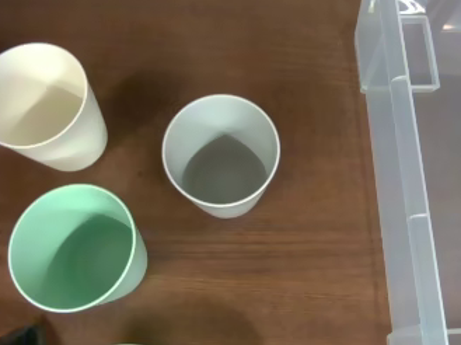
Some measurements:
If you convert top-origin pixel y to y-up coordinates using y' = height - y, which has the larger y', the white cup at (35, 108) or the mint green plastic cup at (76, 241)?
a: the mint green plastic cup b: the white cup
Answer: b
Splitting the image down the middle, would the right piece hold less or more of the white cup at (35, 108) than the left piece?
a: more b: less
Answer: b
